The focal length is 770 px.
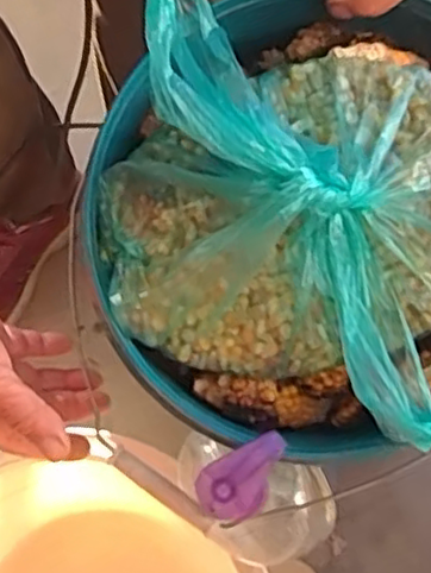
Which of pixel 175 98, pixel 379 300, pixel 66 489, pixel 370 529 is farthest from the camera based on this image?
pixel 370 529

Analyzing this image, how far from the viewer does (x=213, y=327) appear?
0.417 meters

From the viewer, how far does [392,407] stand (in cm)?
38.1

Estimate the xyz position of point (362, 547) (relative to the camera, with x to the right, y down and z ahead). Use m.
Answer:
(0.150, 0.267, 0.776)

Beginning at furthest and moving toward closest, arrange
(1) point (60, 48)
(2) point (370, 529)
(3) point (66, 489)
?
(1) point (60, 48), (2) point (370, 529), (3) point (66, 489)

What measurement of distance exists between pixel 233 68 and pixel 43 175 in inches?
17.05

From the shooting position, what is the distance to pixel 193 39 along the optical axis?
0.387 metres

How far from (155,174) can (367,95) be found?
0.119 meters

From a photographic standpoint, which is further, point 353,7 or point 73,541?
point 73,541

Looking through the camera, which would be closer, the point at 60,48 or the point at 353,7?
the point at 353,7

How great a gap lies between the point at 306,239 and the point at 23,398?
0.547 feet

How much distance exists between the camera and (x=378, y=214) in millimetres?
389

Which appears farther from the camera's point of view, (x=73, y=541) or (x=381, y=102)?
(x=73, y=541)

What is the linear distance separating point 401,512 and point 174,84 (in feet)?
1.902

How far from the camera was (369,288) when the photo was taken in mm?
403

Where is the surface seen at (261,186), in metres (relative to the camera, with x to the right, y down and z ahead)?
(0.022, -0.048, 0.370)

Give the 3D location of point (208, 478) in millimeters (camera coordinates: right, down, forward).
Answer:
(-3, 99, 392)

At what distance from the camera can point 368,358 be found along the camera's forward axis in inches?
15.12

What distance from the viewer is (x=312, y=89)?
0.419 meters

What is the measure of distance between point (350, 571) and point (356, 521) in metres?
0.050

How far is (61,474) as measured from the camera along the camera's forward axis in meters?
0.676

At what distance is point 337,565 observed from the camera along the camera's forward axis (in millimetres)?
768

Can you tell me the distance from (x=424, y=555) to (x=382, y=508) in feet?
0.203
